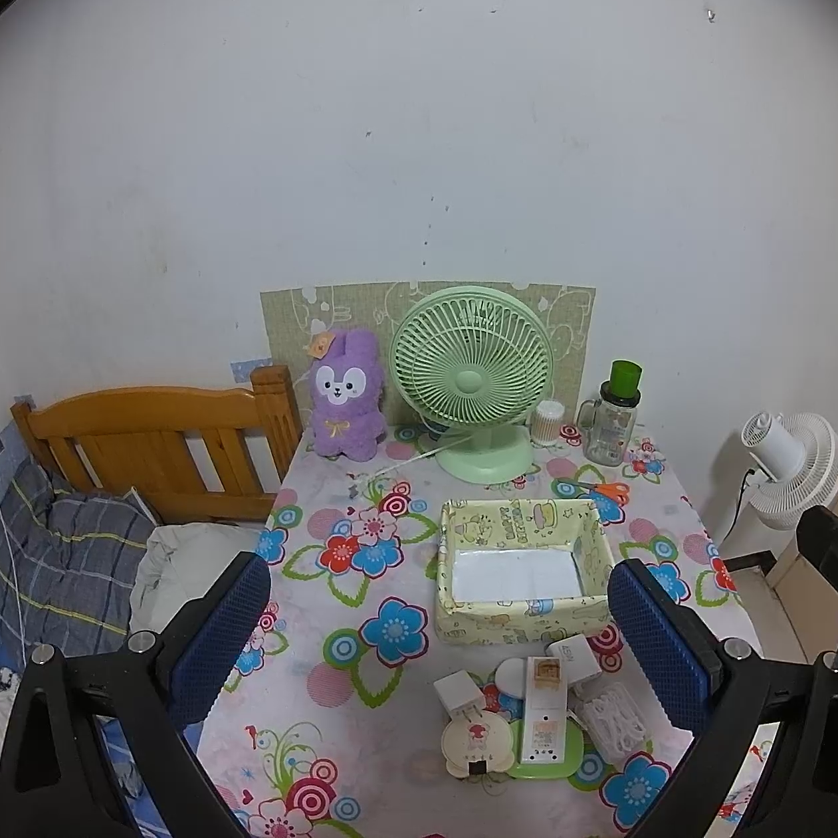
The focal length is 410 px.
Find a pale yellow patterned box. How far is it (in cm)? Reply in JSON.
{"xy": [510, 524], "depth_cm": 51.1}
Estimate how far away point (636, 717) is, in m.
0.326
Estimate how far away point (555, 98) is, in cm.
45.0
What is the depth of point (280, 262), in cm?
61.2
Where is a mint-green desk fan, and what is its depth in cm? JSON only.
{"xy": [470, 350], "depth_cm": 48.2}
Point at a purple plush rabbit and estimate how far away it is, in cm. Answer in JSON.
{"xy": [348, 377], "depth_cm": 66.6}
